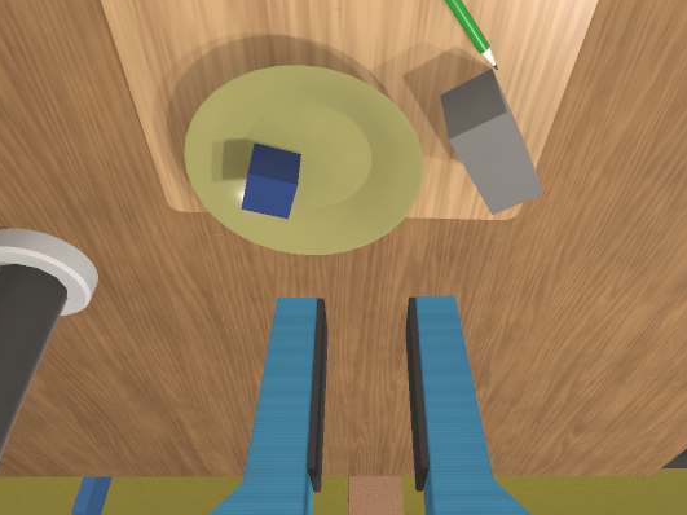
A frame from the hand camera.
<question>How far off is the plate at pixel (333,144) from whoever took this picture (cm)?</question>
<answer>Estimated at 34.0 centimeters.</answer>
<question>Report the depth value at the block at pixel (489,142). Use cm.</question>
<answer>Looks like 28.6 centimeters.</answer>
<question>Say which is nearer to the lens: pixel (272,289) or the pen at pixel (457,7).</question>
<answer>I'd say the pen at pixel (457,7).</answer>
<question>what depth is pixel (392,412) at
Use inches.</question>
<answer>Roughly 25.7 inches from the viewpoint.</answer>
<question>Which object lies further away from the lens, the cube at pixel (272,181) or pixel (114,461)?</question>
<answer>Probably pixel (114,461).</answer>
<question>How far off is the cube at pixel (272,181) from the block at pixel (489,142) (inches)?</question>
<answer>I'd say 5.2 inches.</answer>
